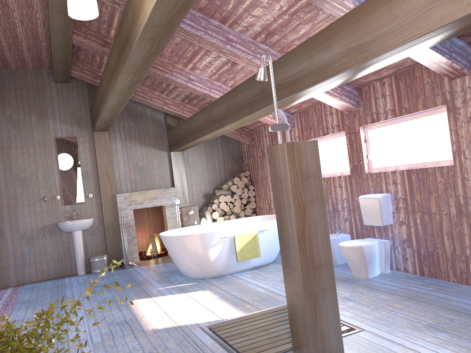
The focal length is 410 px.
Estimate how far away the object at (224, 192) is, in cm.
794.1
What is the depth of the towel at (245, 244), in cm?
549.6
